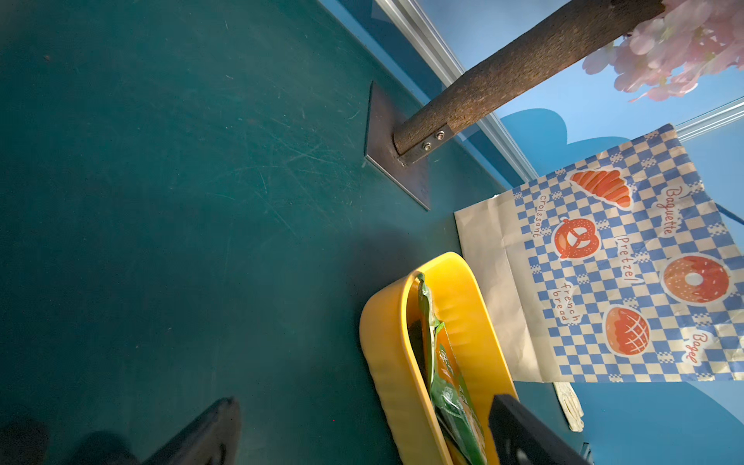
**Question:** What forward distance along the gripper's pointing direction separates the fingertips from the yellow oblong plastic tray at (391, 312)? Answer in centimeters.
**Answer:** 9.6 centimeters

**Question:** What forward distance along the gripper's pointing direction separates the fingertips from the metal base plate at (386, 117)? Answer in centimeters.
**Answer:** 33.7 centimeters

**Question:** For alignment with the metal base plate, how should the TCP move sideways and vertically in the tool frame? Answer in centimeters.
**Answer:** right by 2.6 centimeters / up by 7.7 centimeters

**Question:** Could you tell me how far to the left or right the yellow oblong plastic tray is from the fingers? Answer in centimeters.
**Answer:** right by 1.8 centimeters

